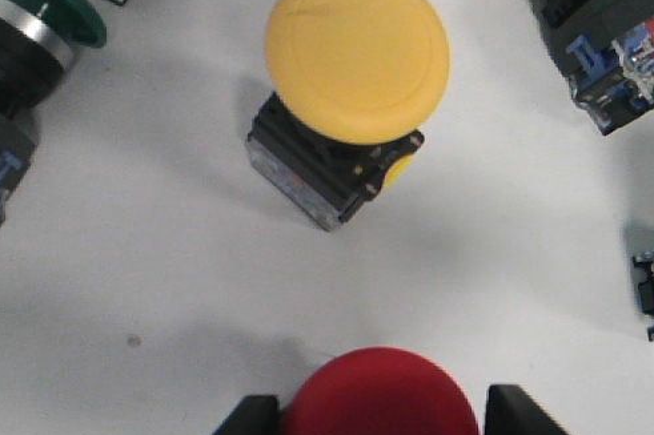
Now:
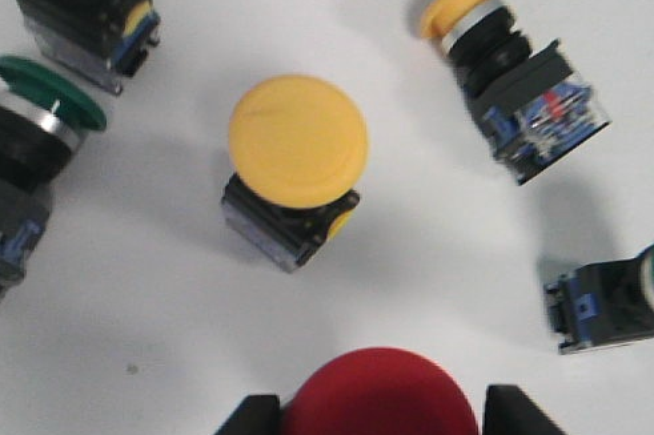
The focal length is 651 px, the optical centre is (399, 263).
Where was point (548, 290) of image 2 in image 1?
[636, 264]
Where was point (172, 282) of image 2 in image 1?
[185, 237]
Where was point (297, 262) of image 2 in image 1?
[340, 218]
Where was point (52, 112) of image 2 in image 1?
[39, 17]
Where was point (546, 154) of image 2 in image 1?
[648, 96]
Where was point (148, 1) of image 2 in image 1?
out of view
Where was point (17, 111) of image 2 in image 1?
out of view
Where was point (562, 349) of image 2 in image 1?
[652, 335]
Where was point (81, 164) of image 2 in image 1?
[75, 87]
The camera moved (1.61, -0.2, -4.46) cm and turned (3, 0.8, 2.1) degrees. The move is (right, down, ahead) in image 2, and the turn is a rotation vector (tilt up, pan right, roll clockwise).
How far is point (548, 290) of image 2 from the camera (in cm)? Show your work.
Same point in image 1: (636, 264)
Lens distortion: small
Corrected for the turn = (636, 264) rotated by (-3, -0.8, -2.1) degrees = (627, 290)
Parallax in x = 627 − 548 = 79 px
Pixels from centre = 627 − 399 = 228 px
Depth = (focal length × move right − pixels from centre × move ahead) ÷ parallax = (651 × 1.61 − 228 × (-4.46)) ÷ 79 = (1048.11 − (-1016.88)) ÷ 79 = 2064.99 ÷ 79 = 26.1 cm
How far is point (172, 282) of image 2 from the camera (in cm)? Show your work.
Same point in image 1: (185, 237)
Lens distortion: small
Corrected for the turn = (185, 237) rotated by (-3, -0.8, -2.1) degrees = (175, 279)
Parallax in x = 175 − 172 = 3 px, too small to triangulate
Depth ≈ 23.9 cm
